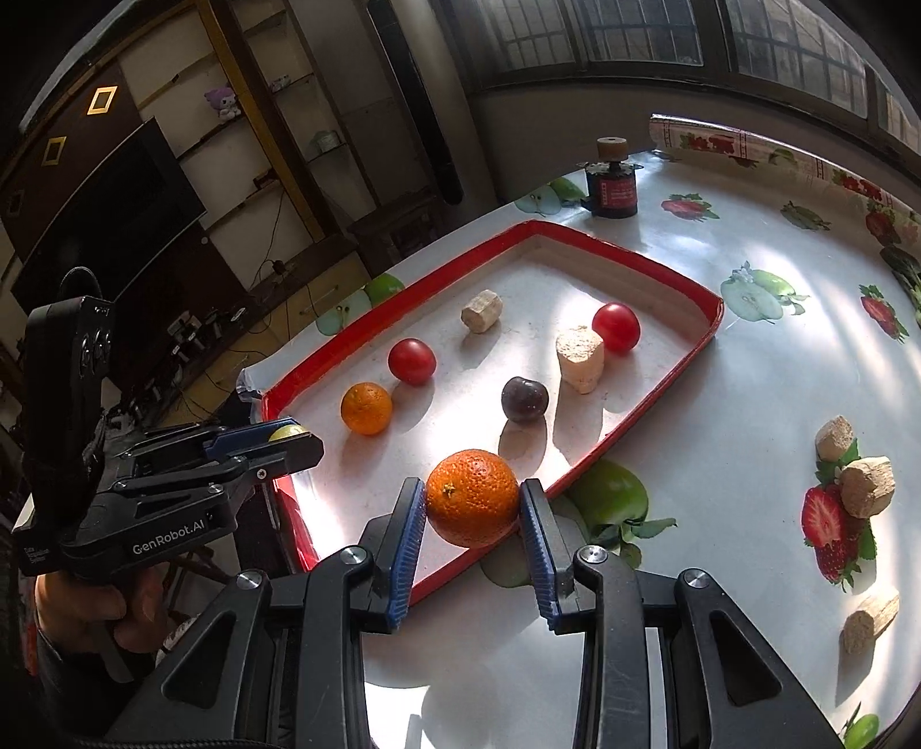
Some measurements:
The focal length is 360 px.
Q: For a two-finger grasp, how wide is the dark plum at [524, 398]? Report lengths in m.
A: 0.027 m.
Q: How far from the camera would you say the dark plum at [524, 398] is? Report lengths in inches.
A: 7.7 in.
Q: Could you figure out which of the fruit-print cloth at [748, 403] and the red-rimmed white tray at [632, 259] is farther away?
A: The red-rimmed white tray.
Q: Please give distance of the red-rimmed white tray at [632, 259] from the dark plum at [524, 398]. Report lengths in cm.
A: 15.5 cm.
